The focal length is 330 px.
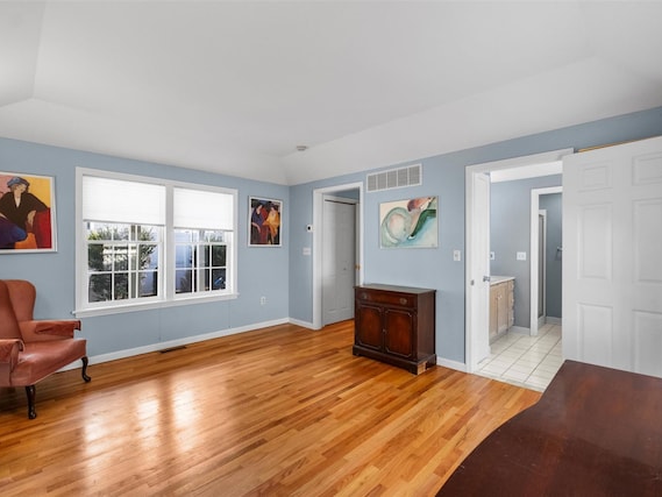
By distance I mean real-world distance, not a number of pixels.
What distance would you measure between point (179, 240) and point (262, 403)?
258 cm

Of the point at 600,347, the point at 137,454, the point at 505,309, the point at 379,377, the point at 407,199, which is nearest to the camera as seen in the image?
the point at 137,454

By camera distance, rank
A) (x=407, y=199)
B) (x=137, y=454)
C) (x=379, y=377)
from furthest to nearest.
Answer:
(x=407, y=199) > (x=379, y=377) > (x=137, y=454)

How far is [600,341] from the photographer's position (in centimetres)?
253

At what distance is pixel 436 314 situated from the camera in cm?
372

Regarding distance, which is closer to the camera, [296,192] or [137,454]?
[137,454]

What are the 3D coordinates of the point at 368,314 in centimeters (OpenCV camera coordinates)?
(43, 77, 389)

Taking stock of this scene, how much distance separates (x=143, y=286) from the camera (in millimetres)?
4185

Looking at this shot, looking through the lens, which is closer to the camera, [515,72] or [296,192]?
[515,72]

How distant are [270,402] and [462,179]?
2864 millimetres

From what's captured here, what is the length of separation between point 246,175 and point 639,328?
15.1 feet

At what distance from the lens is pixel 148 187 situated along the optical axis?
163 inches

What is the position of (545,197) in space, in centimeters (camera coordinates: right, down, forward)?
(354, -85, 549)

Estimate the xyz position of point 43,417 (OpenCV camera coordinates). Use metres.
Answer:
(-2.20, 1.29, 2.57)

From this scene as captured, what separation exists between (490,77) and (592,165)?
105cm

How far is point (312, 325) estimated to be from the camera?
5249 millimetres

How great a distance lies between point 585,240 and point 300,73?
8.30 feet

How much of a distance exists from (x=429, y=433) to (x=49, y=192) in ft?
13.7

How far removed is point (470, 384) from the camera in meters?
3.15

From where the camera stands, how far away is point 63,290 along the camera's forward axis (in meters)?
3.53

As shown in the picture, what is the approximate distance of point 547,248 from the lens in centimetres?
550

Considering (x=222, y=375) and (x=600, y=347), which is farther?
(x=222, y=375)

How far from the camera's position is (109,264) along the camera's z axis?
12.9 feet
